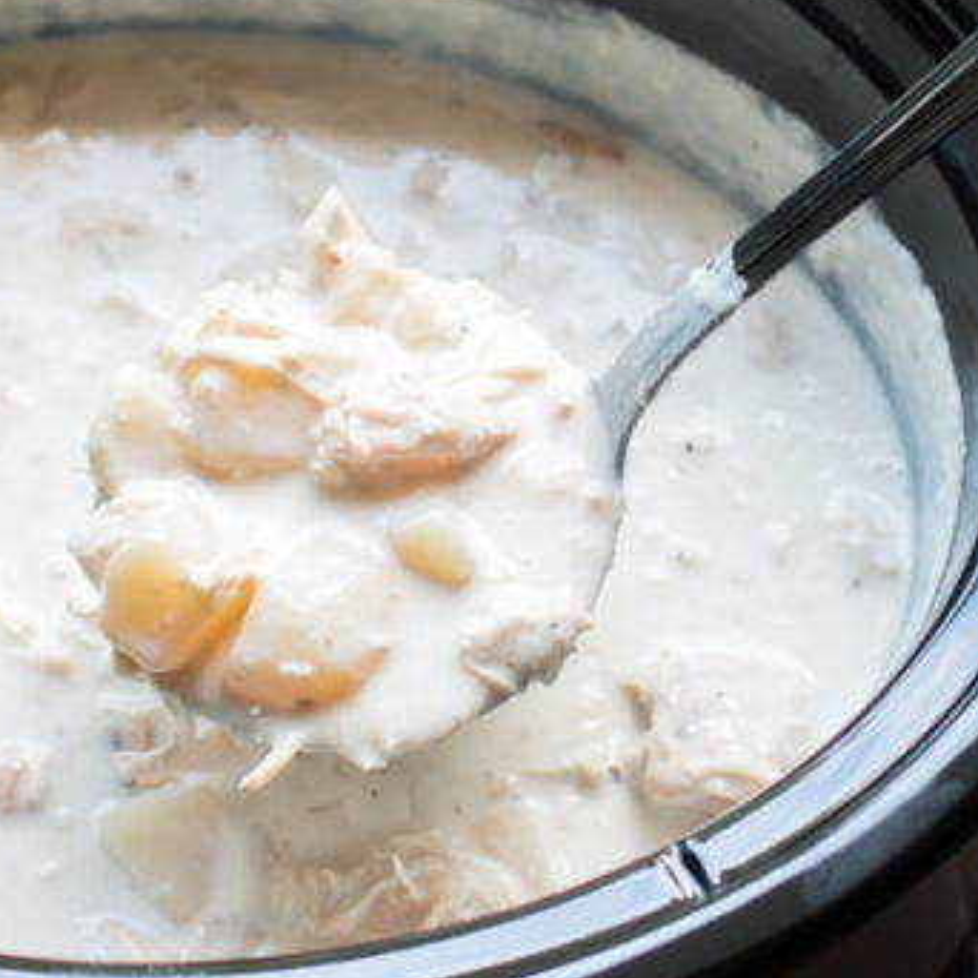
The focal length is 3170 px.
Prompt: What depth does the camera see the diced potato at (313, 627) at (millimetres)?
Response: Approx. 512 mm

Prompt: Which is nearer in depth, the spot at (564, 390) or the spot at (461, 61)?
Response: The spot at (564, 390)

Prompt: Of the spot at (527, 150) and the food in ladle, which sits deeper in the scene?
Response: The spot at (527, 150)

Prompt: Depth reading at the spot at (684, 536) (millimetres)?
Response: Approx. 591 mm

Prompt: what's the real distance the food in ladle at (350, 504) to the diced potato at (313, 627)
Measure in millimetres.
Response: Approx. 28 mm

